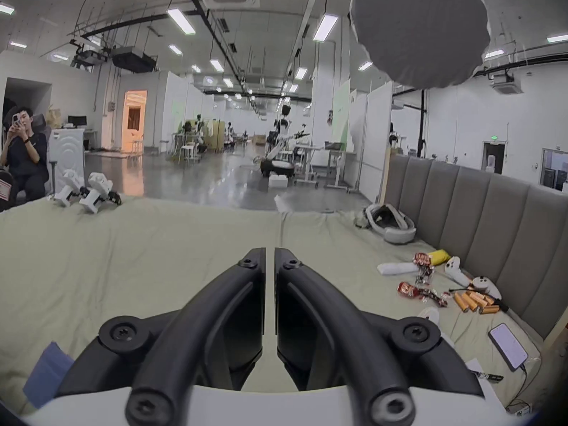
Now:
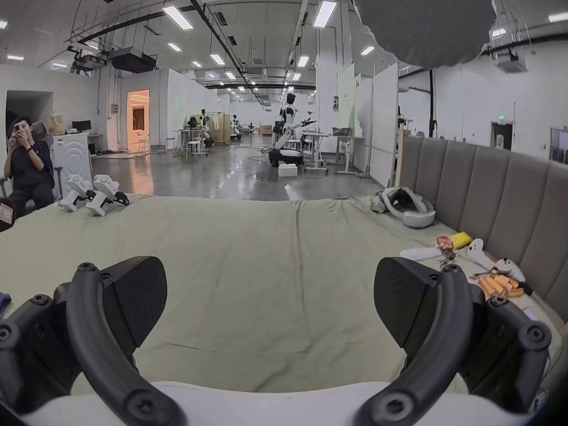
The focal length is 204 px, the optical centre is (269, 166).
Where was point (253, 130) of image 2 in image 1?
[247, 139]
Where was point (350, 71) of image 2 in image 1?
[347, 86]
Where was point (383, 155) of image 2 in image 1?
[373, 172]
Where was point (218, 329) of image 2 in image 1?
hidden
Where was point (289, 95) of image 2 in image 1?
[285, 106]
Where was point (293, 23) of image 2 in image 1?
[293, 35]
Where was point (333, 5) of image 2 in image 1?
[334, 19]
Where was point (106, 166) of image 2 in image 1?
[98, 164]
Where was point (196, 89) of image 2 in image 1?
[194, 94]
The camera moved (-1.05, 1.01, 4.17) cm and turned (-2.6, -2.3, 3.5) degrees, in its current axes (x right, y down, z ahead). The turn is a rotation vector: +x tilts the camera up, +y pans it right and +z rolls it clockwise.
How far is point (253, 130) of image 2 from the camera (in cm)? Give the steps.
Same point in image 1: (247, 139)
Lens distortion: small
Without the rotation = (247, 139) rotated by (2.6, 2.3, -3.5) degrees = (253, 131)
Parallax in y = 131 - 130 = 1 px, too small to triangulate
Depth by eye ≈ 697.3 cm
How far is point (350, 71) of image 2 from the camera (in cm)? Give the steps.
Same point in image 1: (347, 86)
Lens distortion: too large to triangulate
Depth by eye ≈ 350.4 cm
